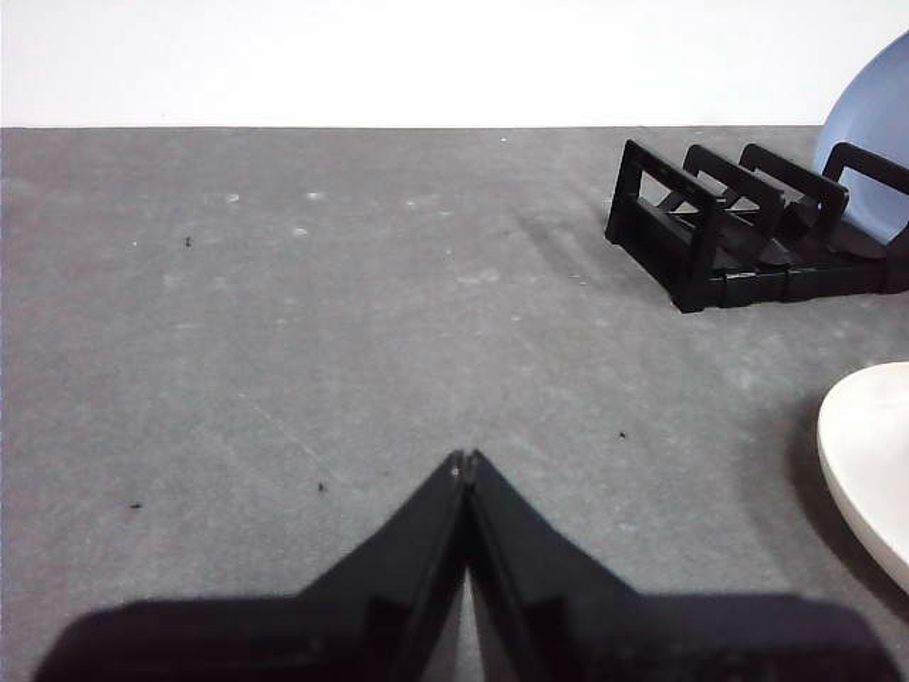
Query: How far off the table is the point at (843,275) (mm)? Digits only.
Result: 16
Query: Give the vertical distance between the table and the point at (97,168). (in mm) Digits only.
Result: 0
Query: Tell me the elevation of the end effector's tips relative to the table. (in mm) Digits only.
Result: 114
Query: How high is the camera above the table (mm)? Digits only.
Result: 210
